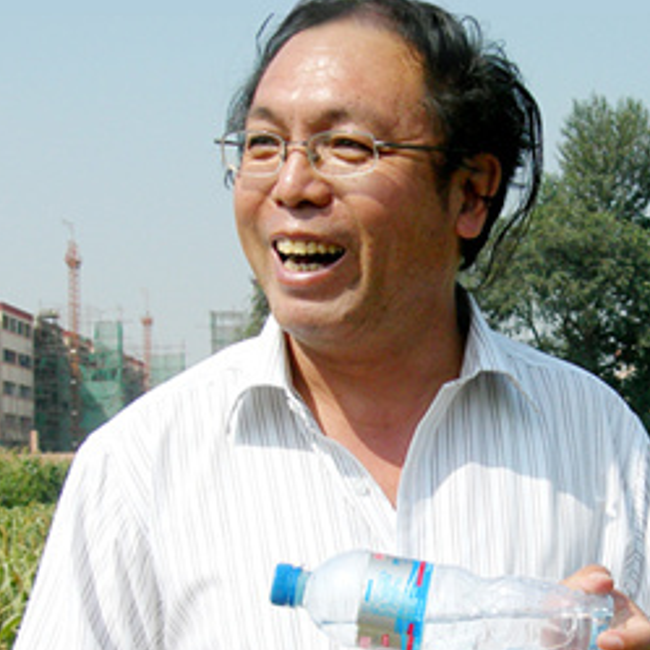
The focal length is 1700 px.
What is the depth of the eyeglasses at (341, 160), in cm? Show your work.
Edges: (220, 157), (441, 151)
Actual span ≈ 15.9 cm
Span in pixels = √((441 − 220)² + (157 − 151)²) = 221 px
Depth = focal length × actual span / span in pixels = 1700 × 15.9 / 221 = 122.3 cm
